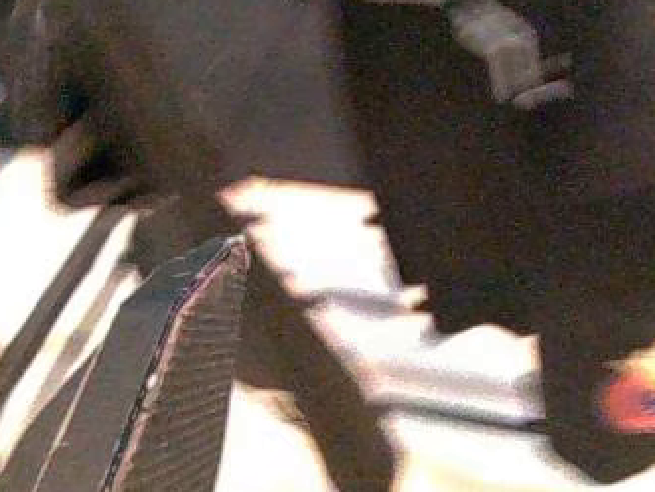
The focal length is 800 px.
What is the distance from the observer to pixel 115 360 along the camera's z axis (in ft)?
0.277

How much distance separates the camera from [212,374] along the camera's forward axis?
9.7cm

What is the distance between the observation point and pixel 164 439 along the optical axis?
0.083 metres

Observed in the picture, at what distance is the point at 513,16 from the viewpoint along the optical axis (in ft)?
1.148

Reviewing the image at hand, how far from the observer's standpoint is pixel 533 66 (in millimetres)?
354

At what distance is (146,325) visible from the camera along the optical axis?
0.292 feet

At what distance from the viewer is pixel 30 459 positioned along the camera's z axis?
7.7 centimetres

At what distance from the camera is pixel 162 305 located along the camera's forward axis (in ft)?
0.302
